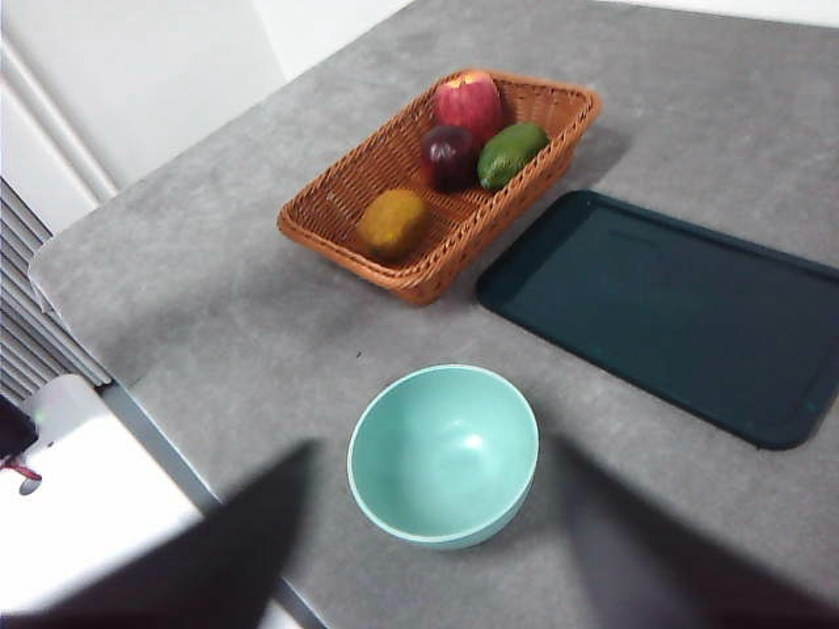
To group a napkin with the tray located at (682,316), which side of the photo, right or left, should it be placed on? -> right
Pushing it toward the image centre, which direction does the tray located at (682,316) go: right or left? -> left
